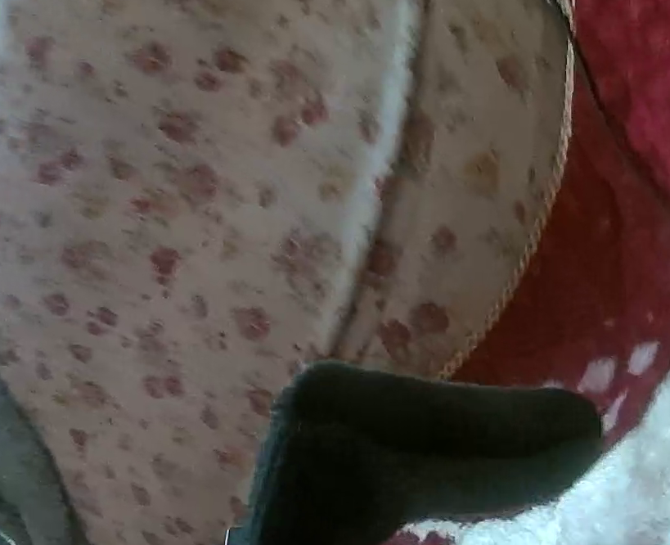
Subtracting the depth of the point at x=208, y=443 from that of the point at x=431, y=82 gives -126 mm.
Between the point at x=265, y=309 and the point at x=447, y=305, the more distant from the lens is the point at x=265, y=309.
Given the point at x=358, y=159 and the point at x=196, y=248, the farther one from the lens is the point at x=196, y=248.
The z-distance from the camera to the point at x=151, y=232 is 395 mm.
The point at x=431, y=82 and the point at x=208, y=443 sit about 327 mm from each other.
